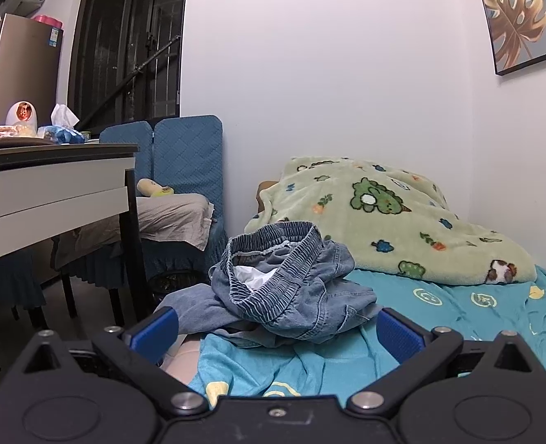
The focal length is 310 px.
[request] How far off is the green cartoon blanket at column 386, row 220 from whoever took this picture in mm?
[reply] It's 845 mm away.
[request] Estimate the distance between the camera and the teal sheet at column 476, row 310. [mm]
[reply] Its depth is about 557 mm.
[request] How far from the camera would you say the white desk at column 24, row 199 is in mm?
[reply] I'd say 436 mm.
